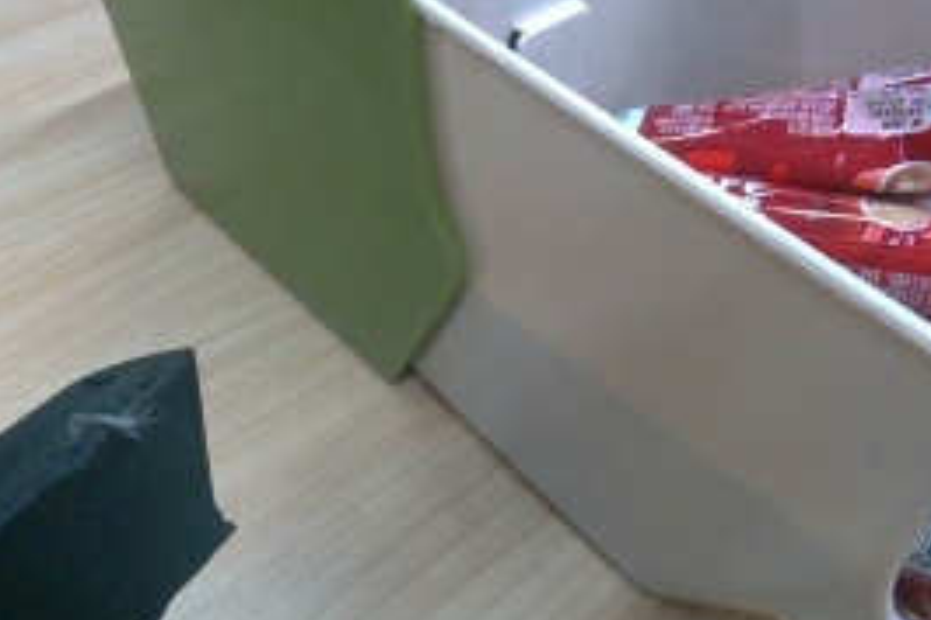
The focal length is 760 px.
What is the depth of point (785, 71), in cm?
21.4
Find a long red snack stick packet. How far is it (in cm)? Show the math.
Pixel: (908, 138)
Edge pixels: (914, 85), (919, 190)
Size in pixels = sqrt((919 - 914)^2 + (190 - 85)^2) = 105 px
Real size: about 2.1 cm
Distance from the camera = focal length * real size / size in pixels = 760 * 2.1 / 105 = 15.2 cm
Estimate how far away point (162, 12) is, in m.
0.186
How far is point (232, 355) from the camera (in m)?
0.217
